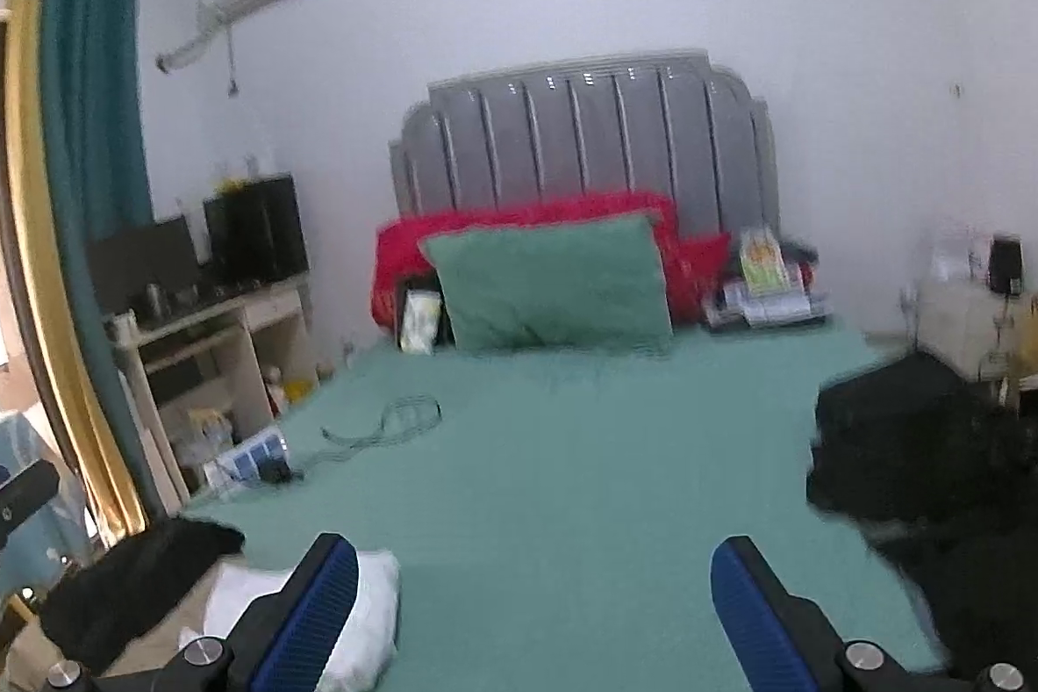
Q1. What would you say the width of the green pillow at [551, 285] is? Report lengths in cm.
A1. about 32.6 cm

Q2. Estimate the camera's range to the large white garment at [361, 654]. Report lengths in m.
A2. about 0.478 m

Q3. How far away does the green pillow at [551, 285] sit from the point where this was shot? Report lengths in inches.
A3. about 53.9 in

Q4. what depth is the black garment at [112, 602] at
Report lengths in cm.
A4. about 47.9 cm

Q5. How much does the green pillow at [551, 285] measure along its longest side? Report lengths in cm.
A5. about 60.9 cm

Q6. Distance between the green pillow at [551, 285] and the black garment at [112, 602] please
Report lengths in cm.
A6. about 118.6 cm

